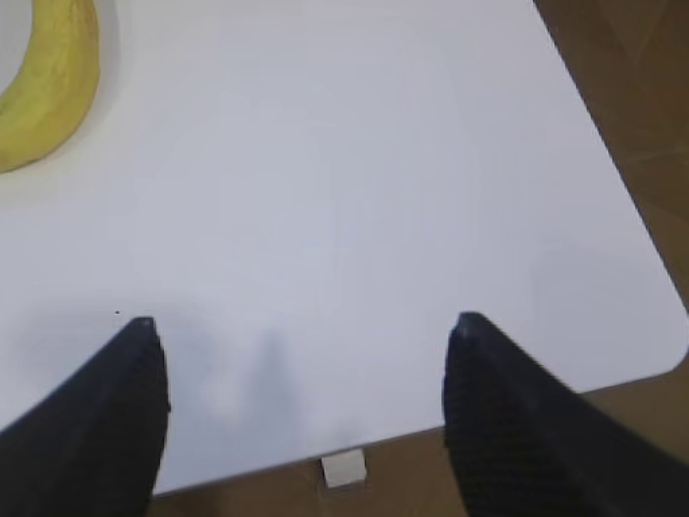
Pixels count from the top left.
Determine how far the end effector tips are from the banana. [cm] A rough figure will do. Leave out the unit.

27

